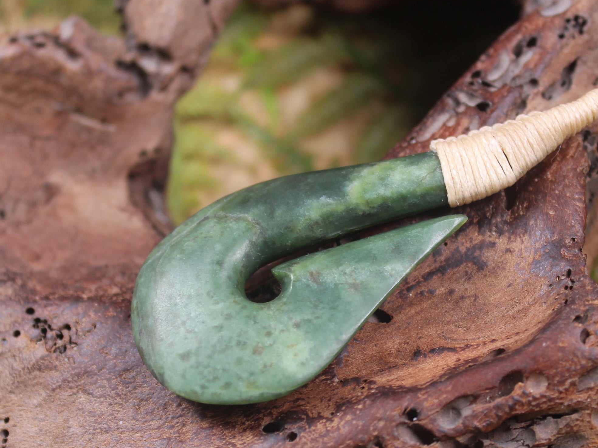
The physical width of the jade fish hook pendant seen at (314, 284) comes out to 2.4 cm.
The jade fish hook pendant seen at (314, 284) sits 10.8 cm from the camera.
